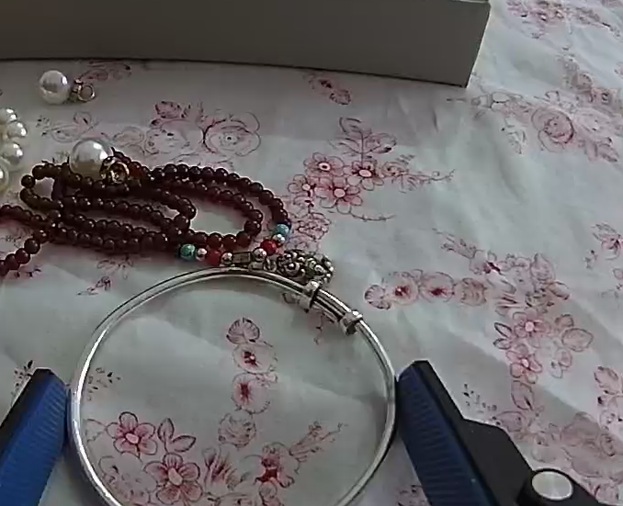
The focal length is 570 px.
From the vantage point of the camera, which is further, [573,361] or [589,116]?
[589,116]

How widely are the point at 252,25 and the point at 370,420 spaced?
0.418 ft

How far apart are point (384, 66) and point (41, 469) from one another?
0.16 m

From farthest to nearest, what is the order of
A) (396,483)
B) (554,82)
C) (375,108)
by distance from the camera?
(554,82), (375,108), (396,483)

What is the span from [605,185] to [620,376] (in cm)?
7.0

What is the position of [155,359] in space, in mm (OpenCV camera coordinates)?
(-35, 25, 126)

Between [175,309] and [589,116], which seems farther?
[589,116]

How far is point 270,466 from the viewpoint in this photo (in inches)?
4.52

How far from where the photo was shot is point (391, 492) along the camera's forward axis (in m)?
0.11

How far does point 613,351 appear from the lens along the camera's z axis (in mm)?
137

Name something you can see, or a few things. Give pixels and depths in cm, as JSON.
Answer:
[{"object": "grey box", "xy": [124, 41], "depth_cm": 18.1}, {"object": "pearl pendant", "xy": [55, 86], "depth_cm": 17.0}]

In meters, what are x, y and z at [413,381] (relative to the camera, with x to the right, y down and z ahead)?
(0.022, 0.026, 0.115)

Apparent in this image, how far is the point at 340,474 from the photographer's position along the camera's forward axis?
0.12 meters

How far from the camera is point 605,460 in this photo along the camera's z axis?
0.12 metres

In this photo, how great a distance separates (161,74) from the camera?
186 millimetres

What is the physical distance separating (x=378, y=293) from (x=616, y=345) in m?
0.07

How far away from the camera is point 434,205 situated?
0.16 meters

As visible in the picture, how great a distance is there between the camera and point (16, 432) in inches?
3.40
